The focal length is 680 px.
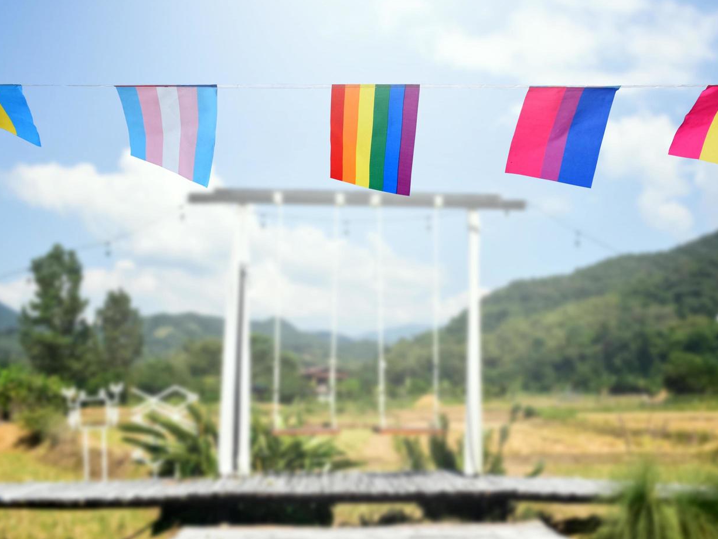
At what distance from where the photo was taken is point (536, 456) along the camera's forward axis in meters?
14.4

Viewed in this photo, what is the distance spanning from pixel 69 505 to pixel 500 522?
3.04 metres

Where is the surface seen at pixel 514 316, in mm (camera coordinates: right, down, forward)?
(7968, 2403, 34496)

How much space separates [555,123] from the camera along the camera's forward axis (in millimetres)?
2509

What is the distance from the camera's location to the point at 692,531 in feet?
13.8

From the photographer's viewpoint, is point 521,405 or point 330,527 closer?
point 330,527

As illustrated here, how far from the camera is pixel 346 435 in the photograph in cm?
1687

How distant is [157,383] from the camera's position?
24449mm

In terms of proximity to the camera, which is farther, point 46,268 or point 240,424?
point 46,268

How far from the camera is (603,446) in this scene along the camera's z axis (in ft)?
50.7

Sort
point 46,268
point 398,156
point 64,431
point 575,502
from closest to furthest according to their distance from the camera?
point 398,156
point 575,502
point 64,431
point 46,268

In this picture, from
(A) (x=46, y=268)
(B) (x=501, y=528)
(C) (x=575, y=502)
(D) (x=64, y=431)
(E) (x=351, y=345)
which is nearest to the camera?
(B) (x=501, y=528)

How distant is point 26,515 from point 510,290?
33322 millimetres

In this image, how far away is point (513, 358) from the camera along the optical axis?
2952 centimetres

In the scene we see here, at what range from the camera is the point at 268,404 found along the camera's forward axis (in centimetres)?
2409

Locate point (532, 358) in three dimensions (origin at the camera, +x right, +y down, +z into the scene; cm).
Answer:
(754, 385, 2923)

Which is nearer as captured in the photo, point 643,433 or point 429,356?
point 643,433

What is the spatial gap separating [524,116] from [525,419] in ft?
65.4

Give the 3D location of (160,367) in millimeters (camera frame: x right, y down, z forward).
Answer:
(-7666, 3778, 26367)

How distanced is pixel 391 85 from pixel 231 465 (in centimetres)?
401

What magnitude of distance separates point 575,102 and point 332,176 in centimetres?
94

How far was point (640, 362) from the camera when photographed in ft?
91.1

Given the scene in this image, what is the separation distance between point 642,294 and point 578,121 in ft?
108
